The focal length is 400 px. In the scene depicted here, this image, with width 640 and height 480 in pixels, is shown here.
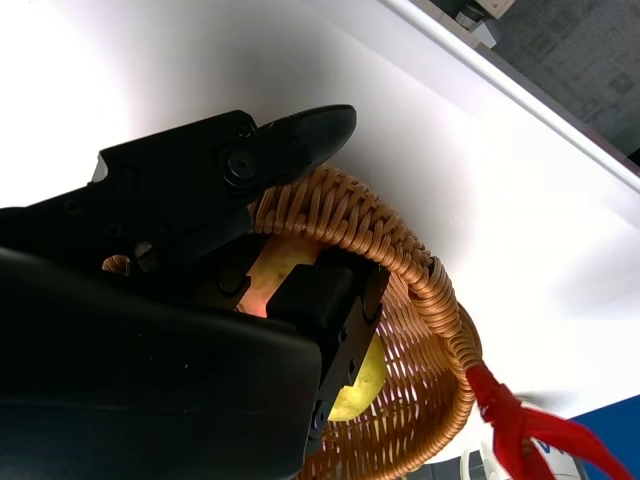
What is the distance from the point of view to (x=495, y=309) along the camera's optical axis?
0.292 metres

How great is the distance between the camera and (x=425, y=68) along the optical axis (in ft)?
0.547

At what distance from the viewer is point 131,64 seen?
6.36 inches

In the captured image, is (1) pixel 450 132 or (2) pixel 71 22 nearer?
(2) pixel 71 22

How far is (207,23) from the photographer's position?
0.498 ft

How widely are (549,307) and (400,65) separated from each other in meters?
0.223

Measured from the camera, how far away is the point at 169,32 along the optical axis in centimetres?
15.3

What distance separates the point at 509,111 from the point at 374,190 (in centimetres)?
7.4

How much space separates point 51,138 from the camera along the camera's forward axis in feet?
0.610

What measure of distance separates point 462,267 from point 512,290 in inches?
1.95

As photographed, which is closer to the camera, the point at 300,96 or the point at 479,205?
the point at 300,96

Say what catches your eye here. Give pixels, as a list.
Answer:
- basket (400, 251)

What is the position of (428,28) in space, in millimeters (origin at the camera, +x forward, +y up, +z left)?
(163, 89, -44)

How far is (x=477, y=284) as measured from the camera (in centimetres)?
27.0

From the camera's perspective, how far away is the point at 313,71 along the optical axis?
16.7cm

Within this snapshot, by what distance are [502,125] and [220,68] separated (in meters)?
0.131

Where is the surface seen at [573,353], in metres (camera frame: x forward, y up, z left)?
(0.344, -0.098, -0.221)

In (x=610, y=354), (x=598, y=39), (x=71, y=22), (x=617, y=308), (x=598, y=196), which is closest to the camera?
(x=71, y=22)
